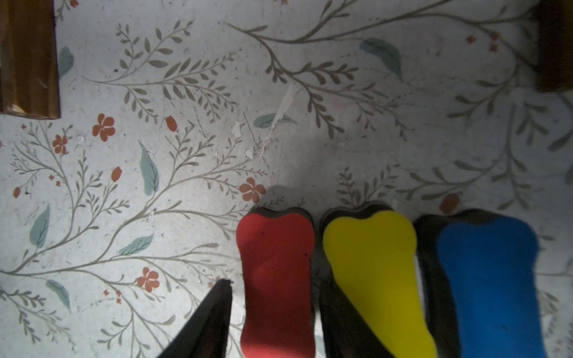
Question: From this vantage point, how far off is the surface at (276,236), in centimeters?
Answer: I'd say 10 centimeters.

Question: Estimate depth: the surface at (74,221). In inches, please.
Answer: Its depth is about 5 inches.

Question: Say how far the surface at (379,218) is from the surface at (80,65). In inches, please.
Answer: roughly 8 inches

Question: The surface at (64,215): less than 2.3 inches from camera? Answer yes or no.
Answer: No

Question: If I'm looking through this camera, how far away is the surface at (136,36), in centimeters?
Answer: The surface at (136,36) sits about 13 centimeters away.

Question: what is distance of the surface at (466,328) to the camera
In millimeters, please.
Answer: It's about 84 millimeters away.

